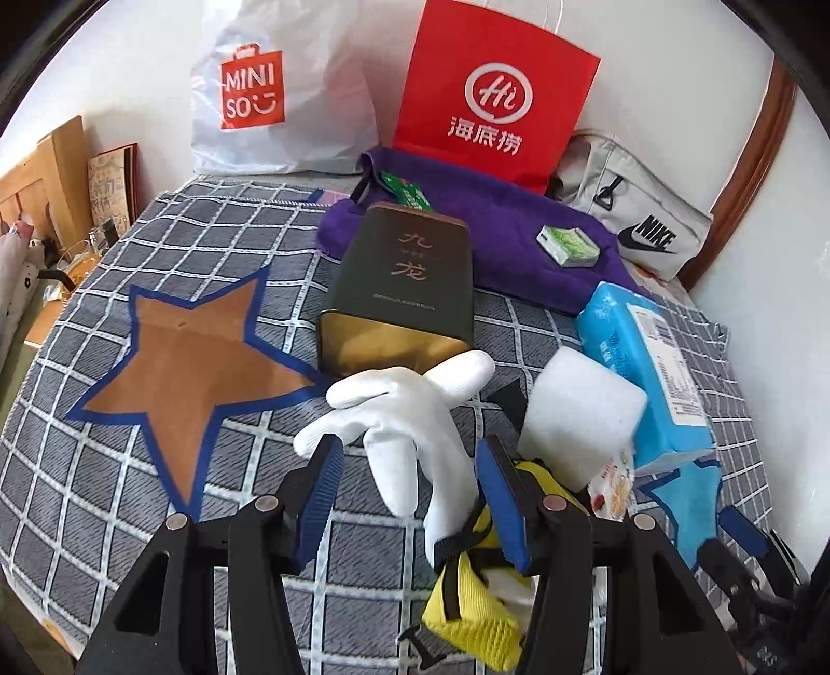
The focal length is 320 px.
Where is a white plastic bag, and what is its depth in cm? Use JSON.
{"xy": [309, 106], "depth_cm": 24.2}
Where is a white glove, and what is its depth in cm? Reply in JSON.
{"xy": [402, 408], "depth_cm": 13.7}
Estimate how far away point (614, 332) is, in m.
0.216
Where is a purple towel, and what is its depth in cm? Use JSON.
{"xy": [506, 216], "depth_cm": 36.3}
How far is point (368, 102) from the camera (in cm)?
29.6
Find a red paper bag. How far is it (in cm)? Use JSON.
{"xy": [485, 116], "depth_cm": 30.5}
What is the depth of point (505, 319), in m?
0.256
